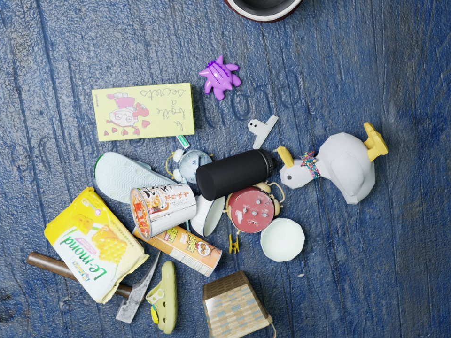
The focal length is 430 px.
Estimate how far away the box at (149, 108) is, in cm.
99.8
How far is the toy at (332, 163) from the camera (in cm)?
109.6
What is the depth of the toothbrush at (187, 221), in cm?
107.8
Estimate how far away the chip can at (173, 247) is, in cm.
107.0
